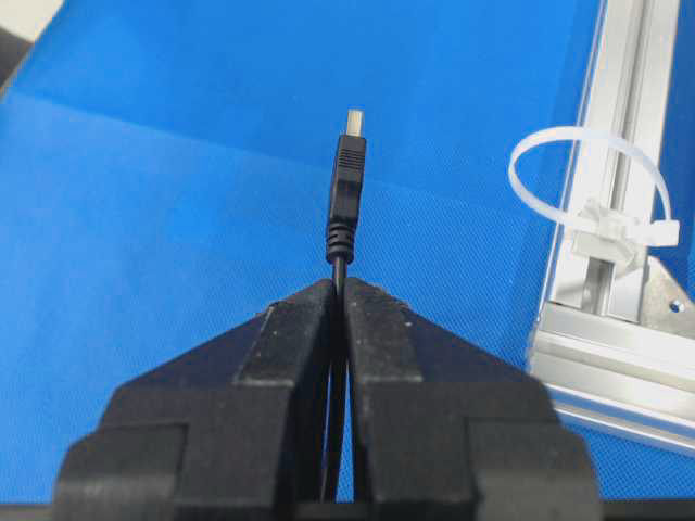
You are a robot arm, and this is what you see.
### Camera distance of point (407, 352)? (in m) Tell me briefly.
0.096 m from the camera.

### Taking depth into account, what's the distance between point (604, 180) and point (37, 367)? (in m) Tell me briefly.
The distance is about 0.221 m.

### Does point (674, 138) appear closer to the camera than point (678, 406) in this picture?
no

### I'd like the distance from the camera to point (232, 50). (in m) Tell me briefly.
Looks like 0.337 m.

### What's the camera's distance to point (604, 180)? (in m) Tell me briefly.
Approximately 0.258 m.

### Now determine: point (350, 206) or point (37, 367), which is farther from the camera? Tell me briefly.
Point (37, 367) is deeper.

